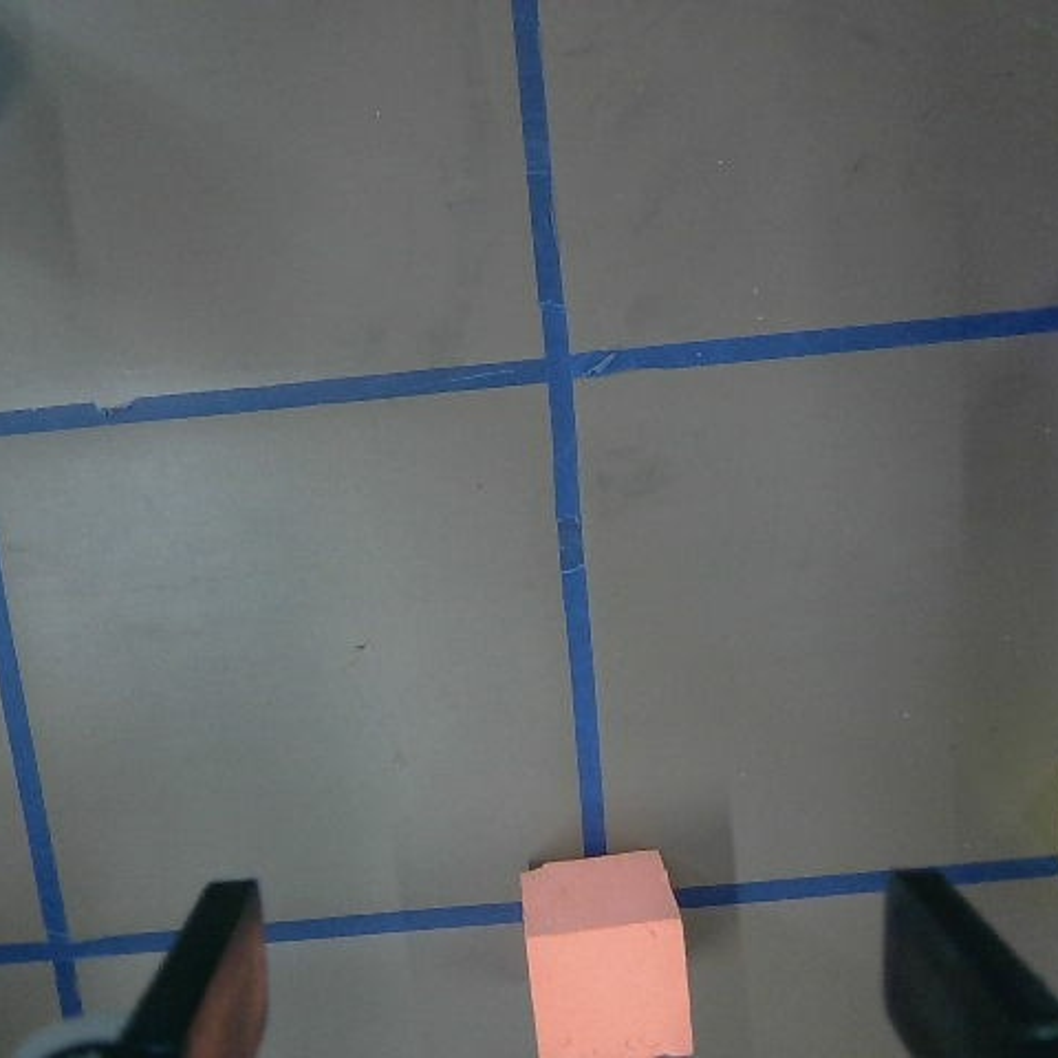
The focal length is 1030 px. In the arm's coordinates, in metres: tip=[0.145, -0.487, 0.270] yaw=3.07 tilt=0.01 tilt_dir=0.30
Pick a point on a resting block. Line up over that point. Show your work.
Resting block: at (607, 959)
Where the gripper would land: (528, 591)
Offset right in the picture ≈ 0.027 m
Offset up in the picture ≈ -0.137 m
Picture right, in the arm's axes = (cos(yaw), sin(yaw)) = (cos(3.07), sin(3.07)) = (-0.997, 0.072)
Picture up, in the arm's axes = (-sin(yaw), cos(yaw)) = (-0.072, -0.997)
Move = offset right * picture right + offset up * picture up = 0.027 * (-0.997, 0.072) + (-0.137) * (-0.072, -0.997) = (-0.017, 0.139) m
New position = tip + move = (0.145, -0.487) + (-0.017, 0.139) = (0.128, -0.348) m
Length of the move = sqrt((-0.017)^2 + 0.139^2) = 0.140 m
Lined up already (within 0.02 m)? 0.140 >= 0.02, so no
